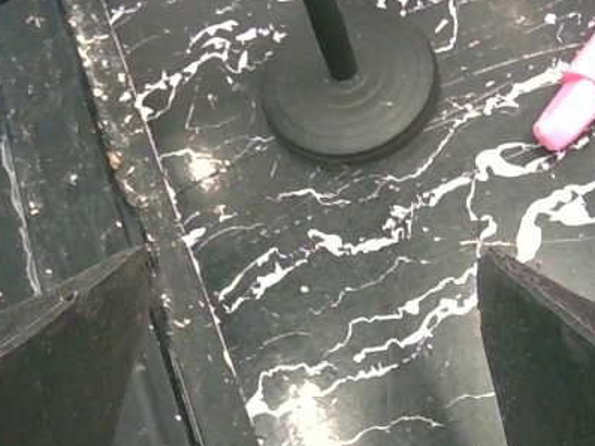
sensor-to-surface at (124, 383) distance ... 0.136 meters.
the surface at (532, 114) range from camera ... 0.325 meters.
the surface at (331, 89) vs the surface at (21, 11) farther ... The surface at (21, 11).
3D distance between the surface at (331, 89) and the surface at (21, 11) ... 0.285 meters.
